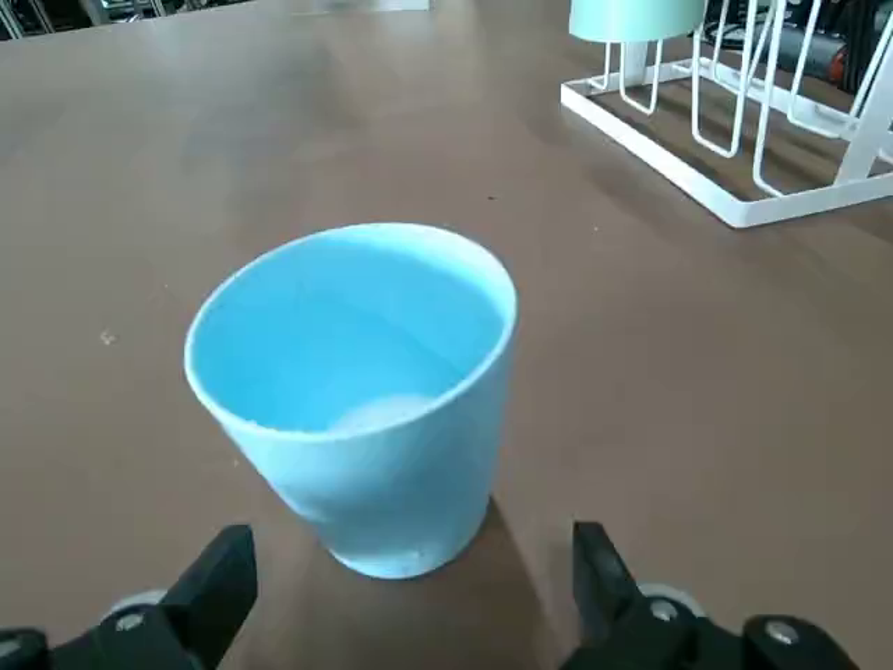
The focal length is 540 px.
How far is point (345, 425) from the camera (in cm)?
18.1
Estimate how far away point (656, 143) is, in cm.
36.9
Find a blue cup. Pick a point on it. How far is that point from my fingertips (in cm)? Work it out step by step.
Where the fingertips would meet: pixel (418, 526), depth ≈ 15.6 cm
Blue cup: pixel (405, 419), depth ≈ 10.3 cm
Ahead = object depth - fingertip depth = 10.3 - 15.6 = -5.3 cm
Right of the fingertips ≈ 0.0 cm
Down from the fingertips ≈ -3.9 cm
Straight-line distance = √(ahead² + right² + down²) = √((-5.3)² + 0.0² + (-3.9)²) = 6.6 cm
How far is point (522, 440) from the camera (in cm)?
19.7
